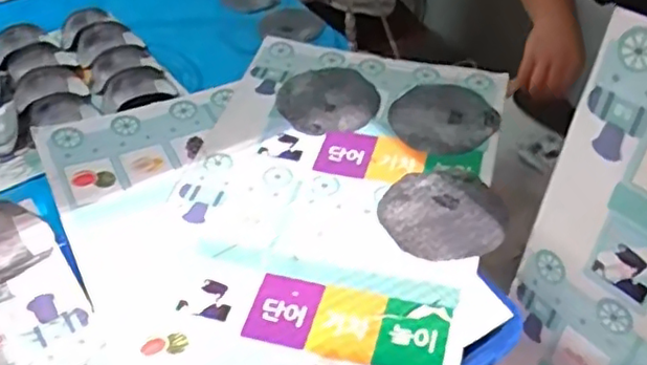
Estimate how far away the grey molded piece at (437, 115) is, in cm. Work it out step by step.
Endpoints: (387, 118), (500, 118)
True size ≈ 16.0 cm
Apparent size = 500 - 387 = 113 px
Focal length ≈ 660 px
Distance = focal length * true size / apparent size = 660 * 16.0 / 113 = 93.5 cm
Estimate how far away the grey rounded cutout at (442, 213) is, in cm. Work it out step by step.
Endpoints: (376, 215), (508, 215)
True size ≈ 16.1 cm
Apparent size = 508 - 376 = 132 px
Distance = focal length * true size / apparent size = 660 * 16.1 / 132 = 80.5 cm
